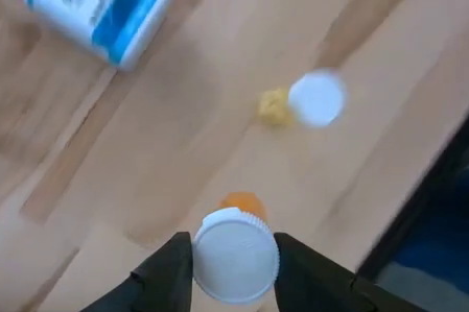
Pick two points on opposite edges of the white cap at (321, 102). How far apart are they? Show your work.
Actual size ≈ 2.6 cm
Edges: (302, 77), (334, 118)
Size in pixels = sqrt((334 - 302)^2 + (118 - 77)^2) = 52 px
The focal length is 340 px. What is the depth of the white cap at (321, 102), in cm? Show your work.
Depth = focal length * actual size / size in pixels = 340 * 2.6 / 52 = 17.0 cm
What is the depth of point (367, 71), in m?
0.24
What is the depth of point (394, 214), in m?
0.26
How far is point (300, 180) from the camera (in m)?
0.24
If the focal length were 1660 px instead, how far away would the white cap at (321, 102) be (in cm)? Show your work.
Depth = focal length * actual size / size in pixels = 1660 * 2.6 / 52 = 83.0 cm
